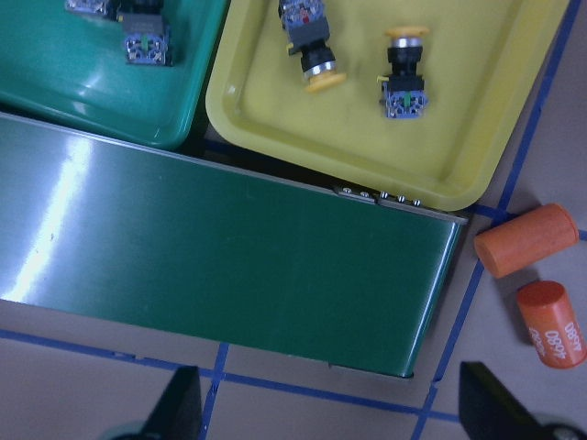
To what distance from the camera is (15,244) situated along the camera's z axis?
341 mm

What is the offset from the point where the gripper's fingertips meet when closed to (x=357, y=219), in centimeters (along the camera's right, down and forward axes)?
(3.9, -5.8, 18.7)

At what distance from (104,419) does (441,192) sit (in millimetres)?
426

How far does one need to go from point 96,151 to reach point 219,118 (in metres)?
0.10

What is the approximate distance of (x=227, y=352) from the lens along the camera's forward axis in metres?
0.45

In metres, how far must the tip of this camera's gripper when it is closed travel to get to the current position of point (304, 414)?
0.35

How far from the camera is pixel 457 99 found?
1.295ft

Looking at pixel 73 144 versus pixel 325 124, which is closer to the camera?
pixel 73 144

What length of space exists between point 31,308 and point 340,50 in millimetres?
393

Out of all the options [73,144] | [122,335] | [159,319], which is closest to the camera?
[73,144]

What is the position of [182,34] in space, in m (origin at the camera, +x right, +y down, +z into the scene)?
(-0.098, -0.162, 0.371)

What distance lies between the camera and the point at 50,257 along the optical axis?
0.34 metres

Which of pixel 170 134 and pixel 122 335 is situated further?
pixel 122 335

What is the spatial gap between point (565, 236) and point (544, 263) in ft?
0.20

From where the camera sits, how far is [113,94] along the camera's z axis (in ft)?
1.25

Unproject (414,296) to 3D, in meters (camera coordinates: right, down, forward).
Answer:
(0.101, 0.065, 0.365)

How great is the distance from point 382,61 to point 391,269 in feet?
0.61

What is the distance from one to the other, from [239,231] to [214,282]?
50mm

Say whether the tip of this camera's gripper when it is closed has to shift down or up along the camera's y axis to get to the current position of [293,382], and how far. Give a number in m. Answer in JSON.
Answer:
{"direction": "down", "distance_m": 0.119}

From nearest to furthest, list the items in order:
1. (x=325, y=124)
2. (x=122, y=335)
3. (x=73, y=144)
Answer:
(x=73, y=144), (x=325, y=124), (x=122, y=335)

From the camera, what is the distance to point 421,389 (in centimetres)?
47.1

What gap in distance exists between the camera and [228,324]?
1.194 ft

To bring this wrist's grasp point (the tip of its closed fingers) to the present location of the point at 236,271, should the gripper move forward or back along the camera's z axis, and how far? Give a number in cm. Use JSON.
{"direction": "forward", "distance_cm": 19.3}

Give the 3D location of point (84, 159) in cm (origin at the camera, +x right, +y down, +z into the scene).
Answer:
(-16.2, -4.6, 32.8)

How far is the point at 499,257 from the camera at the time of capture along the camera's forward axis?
39.5cm

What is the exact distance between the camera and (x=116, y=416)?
463mm

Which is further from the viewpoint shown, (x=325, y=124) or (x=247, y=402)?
(x=247, y=402)
